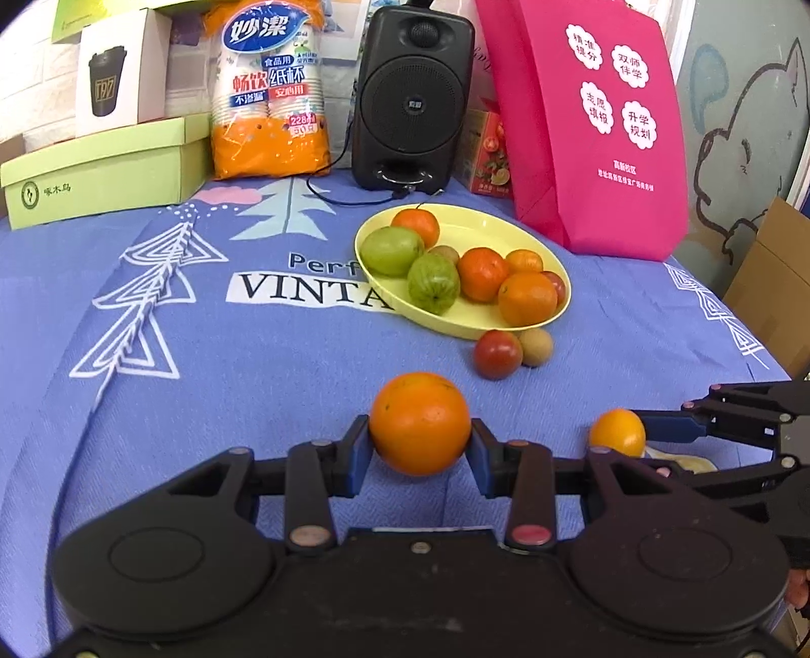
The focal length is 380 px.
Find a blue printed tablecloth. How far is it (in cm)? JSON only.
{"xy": [178, 364], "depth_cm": 18.2}
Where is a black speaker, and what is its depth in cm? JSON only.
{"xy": [413, 95], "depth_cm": 35.8}
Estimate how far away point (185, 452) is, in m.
0.143
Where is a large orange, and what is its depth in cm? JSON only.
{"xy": [421, 423], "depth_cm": 12.7}
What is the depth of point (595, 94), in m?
0.369
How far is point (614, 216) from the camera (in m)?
0.399
